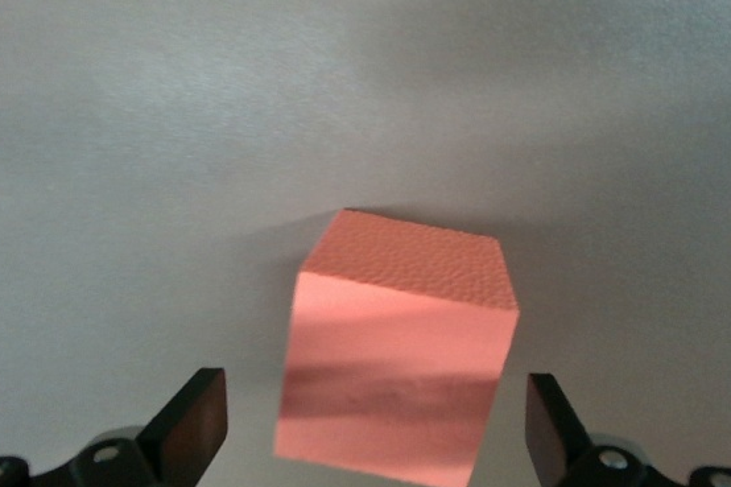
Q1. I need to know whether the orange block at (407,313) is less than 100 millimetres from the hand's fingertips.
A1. Yes.

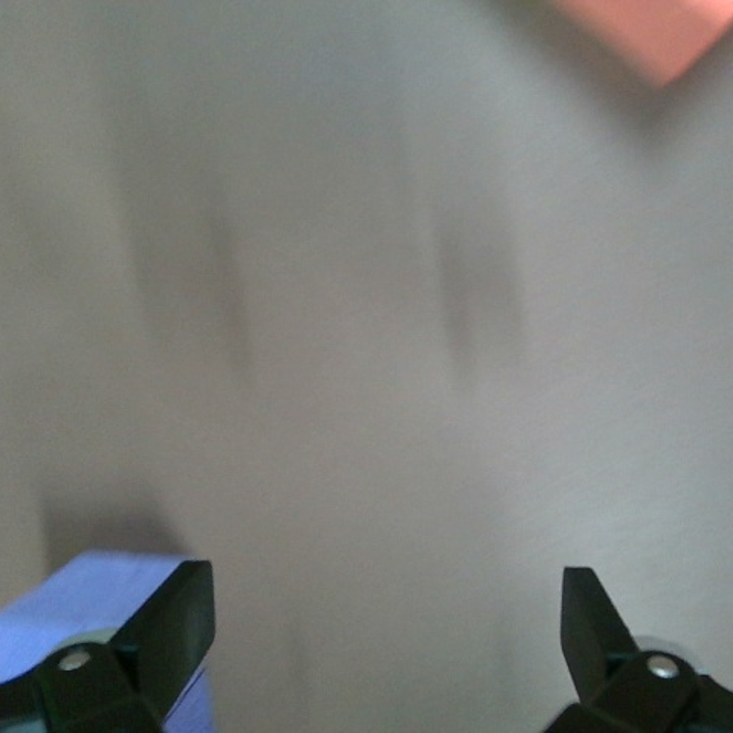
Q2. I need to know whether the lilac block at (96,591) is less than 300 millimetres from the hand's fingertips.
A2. Yes.

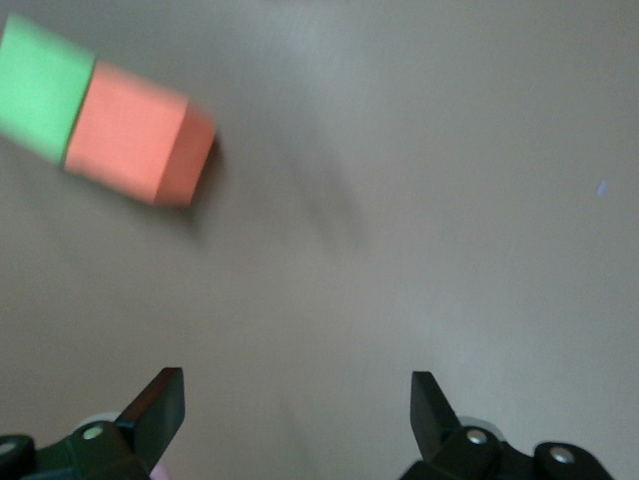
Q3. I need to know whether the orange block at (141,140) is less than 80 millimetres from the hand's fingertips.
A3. No.

